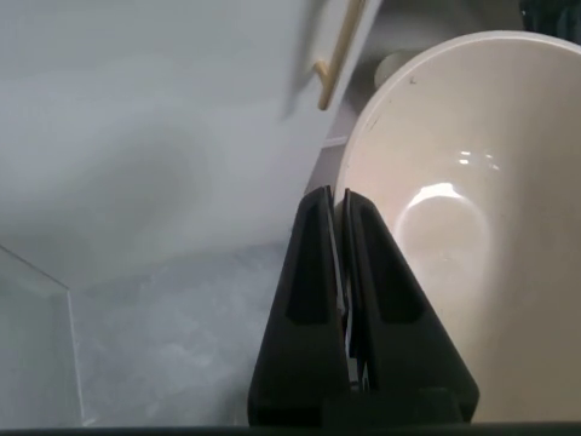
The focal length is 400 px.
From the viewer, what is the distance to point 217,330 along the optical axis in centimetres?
77.1

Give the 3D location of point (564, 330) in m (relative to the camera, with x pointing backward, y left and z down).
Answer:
(-0.157, -0.114, 0.047)

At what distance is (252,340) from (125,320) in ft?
0.79

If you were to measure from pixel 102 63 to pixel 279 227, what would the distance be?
0.47 m

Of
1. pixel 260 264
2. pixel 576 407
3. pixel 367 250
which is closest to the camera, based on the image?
pixel 367 250

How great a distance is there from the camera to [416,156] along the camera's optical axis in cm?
16.3

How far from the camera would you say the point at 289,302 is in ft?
0.26

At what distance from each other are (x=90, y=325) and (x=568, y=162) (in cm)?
78.1

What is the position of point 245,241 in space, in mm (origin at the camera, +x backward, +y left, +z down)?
(-715, 81, 42)

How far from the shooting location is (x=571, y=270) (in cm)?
16.5

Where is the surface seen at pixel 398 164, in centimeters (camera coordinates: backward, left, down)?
(-15.9, -4.4, -2.2)

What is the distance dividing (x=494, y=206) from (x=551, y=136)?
37 millimetres

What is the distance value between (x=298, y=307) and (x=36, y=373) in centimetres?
62.3

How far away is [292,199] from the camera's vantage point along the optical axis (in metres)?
0.62

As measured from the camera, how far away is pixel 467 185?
0.17 metres

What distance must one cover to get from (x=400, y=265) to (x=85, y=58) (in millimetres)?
249

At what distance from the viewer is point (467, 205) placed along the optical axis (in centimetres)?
17.7

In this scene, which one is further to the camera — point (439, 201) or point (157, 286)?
point (157, 286)

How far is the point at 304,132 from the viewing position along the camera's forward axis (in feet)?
1.47

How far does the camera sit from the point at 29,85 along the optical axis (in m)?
0.25

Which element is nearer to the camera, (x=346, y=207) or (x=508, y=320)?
(x=346, y=207)

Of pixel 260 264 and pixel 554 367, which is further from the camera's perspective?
pixel 260 264

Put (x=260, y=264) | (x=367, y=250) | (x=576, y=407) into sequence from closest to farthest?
(x=367, y=250) → (x=576, y=407) → (x=260, y=264)
